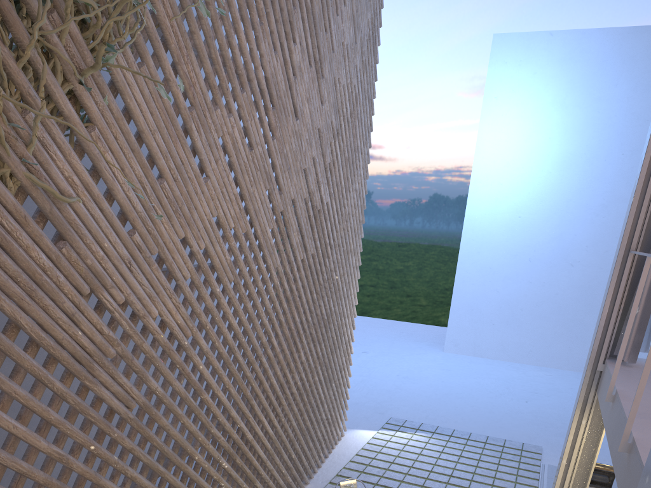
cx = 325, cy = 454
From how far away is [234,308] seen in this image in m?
2.41

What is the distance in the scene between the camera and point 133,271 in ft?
5.42

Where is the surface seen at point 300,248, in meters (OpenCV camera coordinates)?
(-0.15, -1.20, 3.05)

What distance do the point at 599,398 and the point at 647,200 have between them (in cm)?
86

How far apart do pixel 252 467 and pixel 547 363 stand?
6842 mm

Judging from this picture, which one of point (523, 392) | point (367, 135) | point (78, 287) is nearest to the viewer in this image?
point (78, 287)

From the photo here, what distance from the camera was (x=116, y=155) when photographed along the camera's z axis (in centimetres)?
149

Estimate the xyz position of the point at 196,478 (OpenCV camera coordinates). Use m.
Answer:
(-0.57, 0.10, 2.29)

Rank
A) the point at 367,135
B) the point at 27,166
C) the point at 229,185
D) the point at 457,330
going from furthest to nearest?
the point at 457,330
the point at 367,135
the point at 229,185
the point at 27,166

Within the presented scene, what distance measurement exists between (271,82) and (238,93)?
354mm

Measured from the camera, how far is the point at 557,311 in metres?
8.09

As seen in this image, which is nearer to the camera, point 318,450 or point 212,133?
point 212,133

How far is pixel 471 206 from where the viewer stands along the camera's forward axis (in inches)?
317

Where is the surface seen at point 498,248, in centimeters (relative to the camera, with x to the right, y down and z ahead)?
(267, -319, 810)

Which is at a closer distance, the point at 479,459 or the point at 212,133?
the point at 212,133

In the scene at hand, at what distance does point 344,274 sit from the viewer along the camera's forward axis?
4157mm

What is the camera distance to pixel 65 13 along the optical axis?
122cm

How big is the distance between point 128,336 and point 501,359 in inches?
309

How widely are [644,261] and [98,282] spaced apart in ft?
7.59

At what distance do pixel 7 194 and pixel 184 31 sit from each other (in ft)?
3.16

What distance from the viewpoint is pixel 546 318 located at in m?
8.19

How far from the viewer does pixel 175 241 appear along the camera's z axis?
1842 millimetres

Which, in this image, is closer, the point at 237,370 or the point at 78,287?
the point at 78,287
